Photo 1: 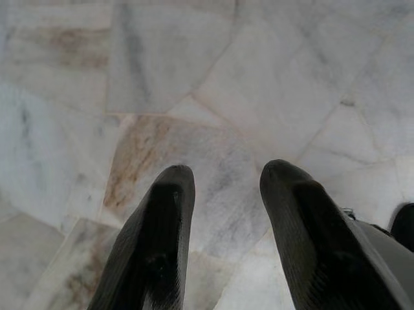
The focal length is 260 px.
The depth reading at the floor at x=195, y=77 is 0.709 metres.
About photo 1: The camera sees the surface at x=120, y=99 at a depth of 0.740 metres.
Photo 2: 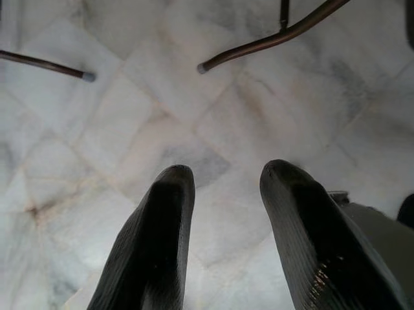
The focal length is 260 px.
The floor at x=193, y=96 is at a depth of 0.701 metres.
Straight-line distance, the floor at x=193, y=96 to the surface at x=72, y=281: 0.636 metres.
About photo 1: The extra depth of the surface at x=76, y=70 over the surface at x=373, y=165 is 0.161 metres.
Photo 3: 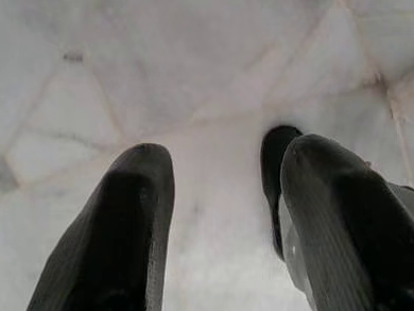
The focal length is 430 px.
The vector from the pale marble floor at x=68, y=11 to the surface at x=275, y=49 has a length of 0.335 metres.
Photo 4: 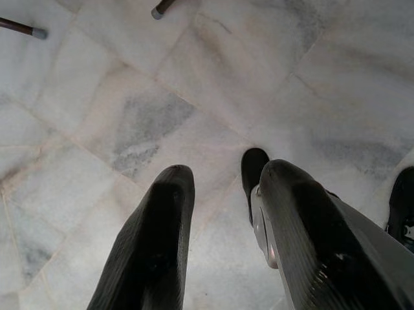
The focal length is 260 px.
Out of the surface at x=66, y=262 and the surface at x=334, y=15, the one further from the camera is the surface at x=66, y=262.
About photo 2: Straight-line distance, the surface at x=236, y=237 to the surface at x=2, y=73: 0.913 metres.
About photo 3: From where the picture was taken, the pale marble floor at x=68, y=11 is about 0.677 metres away.
